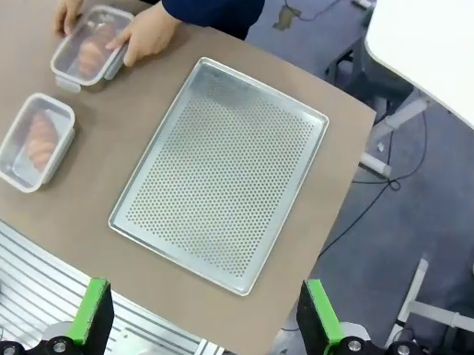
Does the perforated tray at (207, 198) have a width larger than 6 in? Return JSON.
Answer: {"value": true}
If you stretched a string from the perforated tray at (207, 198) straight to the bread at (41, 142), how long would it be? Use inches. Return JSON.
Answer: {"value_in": 14.5}
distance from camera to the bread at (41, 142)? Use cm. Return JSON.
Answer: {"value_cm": 63.8}
